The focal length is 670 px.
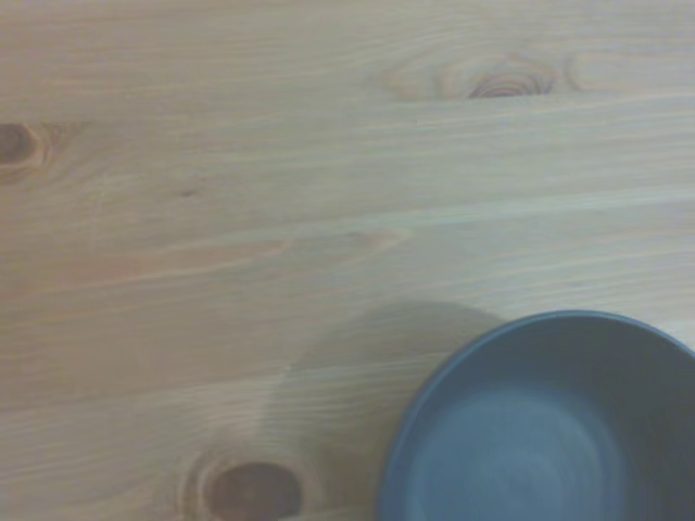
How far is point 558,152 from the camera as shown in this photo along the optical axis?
0.844ft

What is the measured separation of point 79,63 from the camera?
0.227m

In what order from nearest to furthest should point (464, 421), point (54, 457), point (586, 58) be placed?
point (54, 457) < point (464, 421) < point (586, 58)

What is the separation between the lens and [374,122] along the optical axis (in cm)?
24.5

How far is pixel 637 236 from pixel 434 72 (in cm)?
10.0

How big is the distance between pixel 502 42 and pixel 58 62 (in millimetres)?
160

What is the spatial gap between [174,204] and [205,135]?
0.088ft

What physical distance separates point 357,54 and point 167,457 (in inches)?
6.12

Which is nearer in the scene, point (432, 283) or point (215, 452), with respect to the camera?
point (215, 452)

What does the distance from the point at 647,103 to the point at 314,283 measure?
15.2 centimetres

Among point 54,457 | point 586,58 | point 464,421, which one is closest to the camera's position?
point 54,457

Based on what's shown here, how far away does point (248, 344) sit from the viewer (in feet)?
0.742

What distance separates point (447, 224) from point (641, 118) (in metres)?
0.092

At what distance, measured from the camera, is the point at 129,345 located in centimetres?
21.9

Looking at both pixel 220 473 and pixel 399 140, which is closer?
pixel 220 473

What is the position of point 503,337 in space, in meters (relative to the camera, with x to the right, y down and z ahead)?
(0.047, 0.022, 0.199)

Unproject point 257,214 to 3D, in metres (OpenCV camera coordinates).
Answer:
(-0.031, -0.017, 0.232)

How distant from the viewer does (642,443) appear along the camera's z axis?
23.2 centimetres

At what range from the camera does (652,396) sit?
222mm

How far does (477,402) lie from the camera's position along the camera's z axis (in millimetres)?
233

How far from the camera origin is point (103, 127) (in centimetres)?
22.6

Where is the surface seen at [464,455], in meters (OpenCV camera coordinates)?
(0.041, 0.066, 0.231)

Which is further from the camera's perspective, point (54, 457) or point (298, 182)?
point (298, 182)
